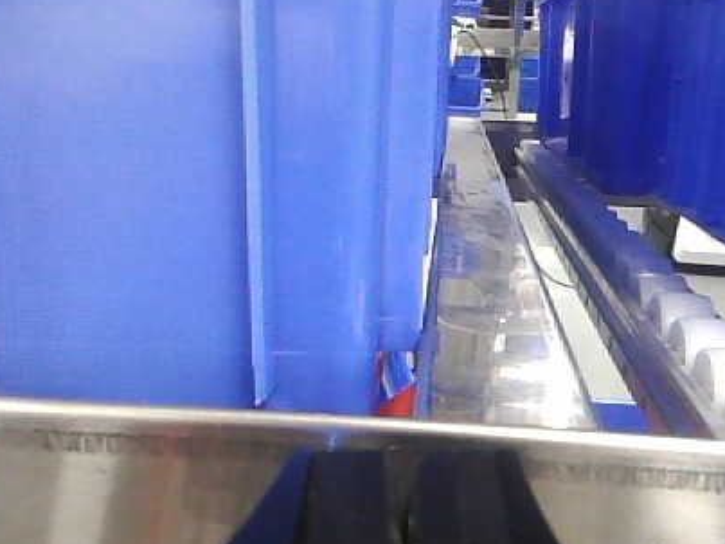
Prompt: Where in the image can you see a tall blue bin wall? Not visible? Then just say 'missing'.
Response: (105,132)

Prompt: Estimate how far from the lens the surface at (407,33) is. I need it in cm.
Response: 23.6

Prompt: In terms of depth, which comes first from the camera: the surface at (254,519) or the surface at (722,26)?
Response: surface at (254,519)

